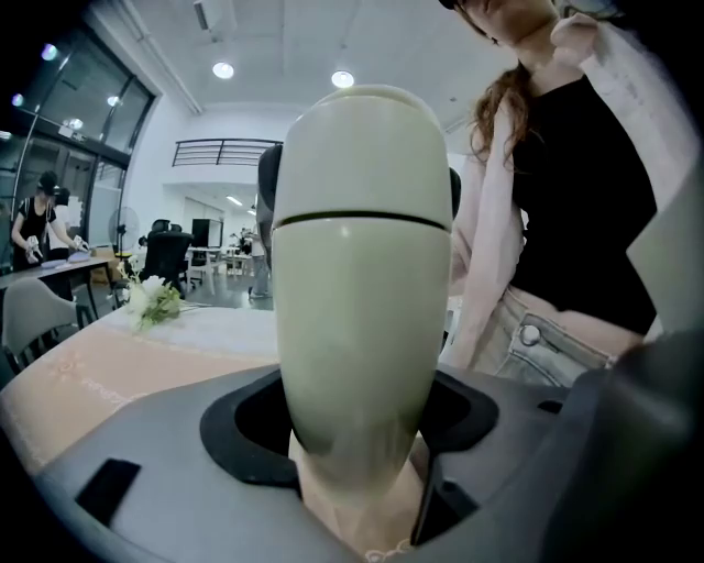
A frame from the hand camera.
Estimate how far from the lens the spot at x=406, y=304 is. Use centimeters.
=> 7.4 centimeters
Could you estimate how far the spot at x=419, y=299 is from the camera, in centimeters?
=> 7.5 centimeters
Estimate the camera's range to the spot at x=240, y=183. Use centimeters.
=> 337.2 centimeters
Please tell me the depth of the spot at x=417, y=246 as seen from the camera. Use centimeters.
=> 7.3 centimeters
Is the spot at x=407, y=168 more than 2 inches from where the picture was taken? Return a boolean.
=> true
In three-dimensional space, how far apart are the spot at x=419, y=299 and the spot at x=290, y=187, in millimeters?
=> 93 millimeters
